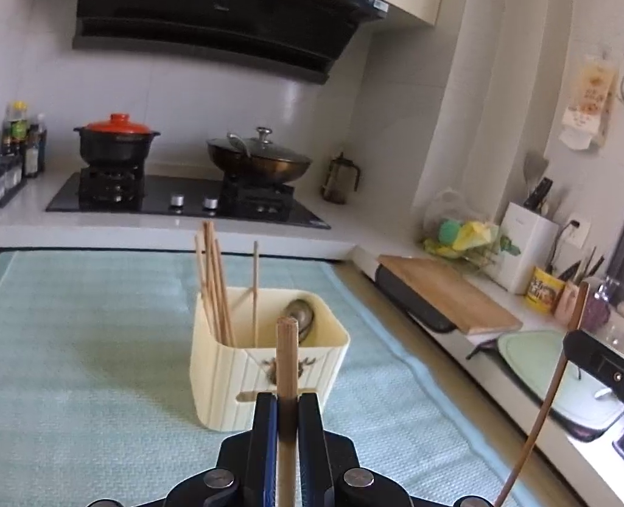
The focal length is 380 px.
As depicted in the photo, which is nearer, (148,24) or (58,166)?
(148,24)

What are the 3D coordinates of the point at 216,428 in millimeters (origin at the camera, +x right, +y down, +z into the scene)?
(-108, 198, 385)

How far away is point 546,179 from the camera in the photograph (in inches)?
36.47

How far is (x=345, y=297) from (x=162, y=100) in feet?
3.024

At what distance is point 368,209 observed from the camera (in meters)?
1.333

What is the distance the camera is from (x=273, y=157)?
995mm

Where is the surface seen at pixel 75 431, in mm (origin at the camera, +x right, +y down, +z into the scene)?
(-259, 188, 318)

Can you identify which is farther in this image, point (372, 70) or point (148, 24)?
point (372, 70)

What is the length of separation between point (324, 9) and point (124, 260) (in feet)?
3.154

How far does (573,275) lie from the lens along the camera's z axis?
911mm

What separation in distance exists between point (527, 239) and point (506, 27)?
72.2cm

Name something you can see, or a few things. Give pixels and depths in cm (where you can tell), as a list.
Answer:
- wooden chopstick [284,355]
- wok [258,159]: 97.6 cm
- teal woven mat [44,391]: 34.9 cm
- cream ribbed utensil holder [224,386]: 36.2 cm
- red-lidded pot [117,140]: 85.0 cm
- wooden cutting board [447,294]: 77.0 cm

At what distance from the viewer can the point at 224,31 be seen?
1.024m

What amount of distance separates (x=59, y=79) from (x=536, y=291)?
1632 mm

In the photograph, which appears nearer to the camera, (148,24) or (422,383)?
(422,383)

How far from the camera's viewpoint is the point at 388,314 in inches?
31.50

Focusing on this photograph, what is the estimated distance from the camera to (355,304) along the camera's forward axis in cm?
79.7

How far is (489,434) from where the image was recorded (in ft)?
1.630
